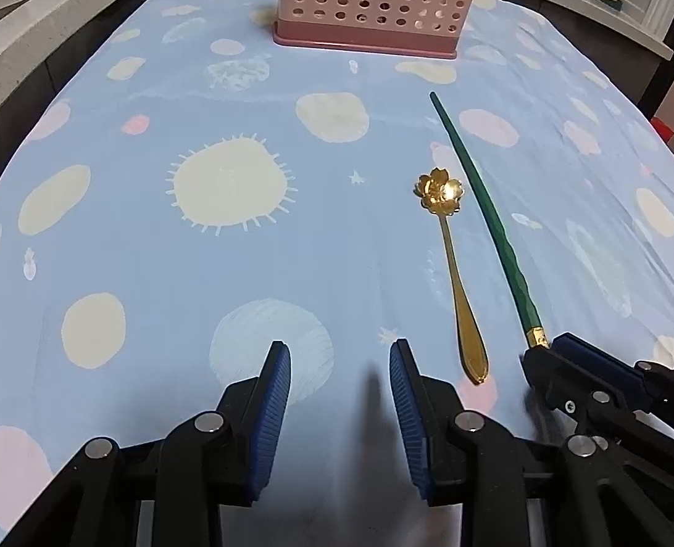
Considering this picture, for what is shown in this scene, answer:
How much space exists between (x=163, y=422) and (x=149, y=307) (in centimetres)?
5.0

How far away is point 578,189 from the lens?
23.2 cm

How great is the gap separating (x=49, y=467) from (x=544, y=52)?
617 millimetres

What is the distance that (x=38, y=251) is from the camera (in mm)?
151

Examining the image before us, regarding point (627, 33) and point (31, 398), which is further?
point (627, 33)

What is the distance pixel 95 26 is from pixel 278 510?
0.480 metres

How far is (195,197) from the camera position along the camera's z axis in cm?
18.2

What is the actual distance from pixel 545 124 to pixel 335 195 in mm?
215

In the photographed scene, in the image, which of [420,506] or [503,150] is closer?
[420,506]

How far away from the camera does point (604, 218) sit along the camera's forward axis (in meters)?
0.220

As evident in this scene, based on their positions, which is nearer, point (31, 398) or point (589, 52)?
point (31, 398)

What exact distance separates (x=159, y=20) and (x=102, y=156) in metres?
0.235

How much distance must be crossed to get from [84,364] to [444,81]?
0.321 metres

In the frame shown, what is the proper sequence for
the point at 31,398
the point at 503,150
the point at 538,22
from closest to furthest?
the point at 31,398
the point at 503,150
the point at 538,22

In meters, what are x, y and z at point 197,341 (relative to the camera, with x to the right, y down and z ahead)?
(-0.056, 0.028, 0.144)

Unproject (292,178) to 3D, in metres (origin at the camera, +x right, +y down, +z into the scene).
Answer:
(-0.024, -0.051, 0.198)

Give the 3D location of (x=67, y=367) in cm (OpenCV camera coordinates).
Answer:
(-11.3, 4.1, 12.7)

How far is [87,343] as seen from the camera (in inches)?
5.30

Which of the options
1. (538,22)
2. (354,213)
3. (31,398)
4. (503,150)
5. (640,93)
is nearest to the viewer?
(31,398)

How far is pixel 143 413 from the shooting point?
12.5 cm

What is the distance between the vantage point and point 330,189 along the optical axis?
0.197 meters

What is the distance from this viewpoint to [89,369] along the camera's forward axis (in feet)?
0.423

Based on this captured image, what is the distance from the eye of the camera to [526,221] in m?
0.205
